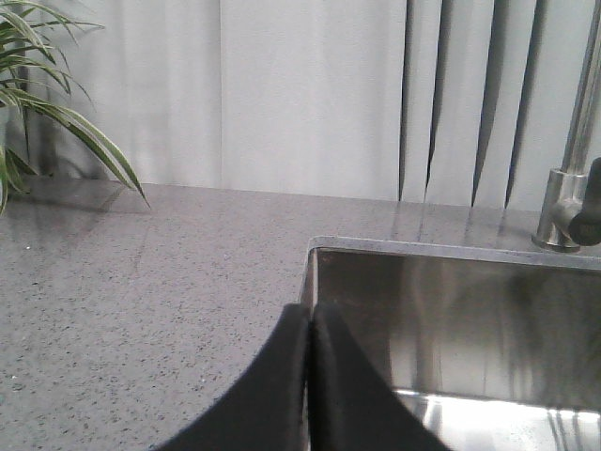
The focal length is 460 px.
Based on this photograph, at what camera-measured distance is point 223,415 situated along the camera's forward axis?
7.0cm

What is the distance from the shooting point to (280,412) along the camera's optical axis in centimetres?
7.2

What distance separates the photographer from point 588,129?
0.51 metres

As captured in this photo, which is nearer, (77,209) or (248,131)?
(77,209)

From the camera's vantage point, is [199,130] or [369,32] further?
[199,130]

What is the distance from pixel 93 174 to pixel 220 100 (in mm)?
248

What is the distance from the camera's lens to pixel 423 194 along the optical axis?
70.7 cm

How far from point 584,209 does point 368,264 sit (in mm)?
233

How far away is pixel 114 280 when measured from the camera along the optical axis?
1.403ft

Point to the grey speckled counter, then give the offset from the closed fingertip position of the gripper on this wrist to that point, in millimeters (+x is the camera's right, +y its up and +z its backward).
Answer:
(142, 283), offset (-134, -41, -303)

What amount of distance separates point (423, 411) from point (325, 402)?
55.7 cm

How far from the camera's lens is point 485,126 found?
666mm

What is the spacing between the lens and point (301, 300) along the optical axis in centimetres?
41.6

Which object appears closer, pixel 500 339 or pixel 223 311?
pixel 223 311

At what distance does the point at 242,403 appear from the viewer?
0.07m

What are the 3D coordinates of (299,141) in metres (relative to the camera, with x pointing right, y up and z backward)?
(0.015, 0.096, -0.706)

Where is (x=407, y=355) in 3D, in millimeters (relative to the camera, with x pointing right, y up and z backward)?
(147, -189, -583)

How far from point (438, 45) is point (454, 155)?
0.16 meters
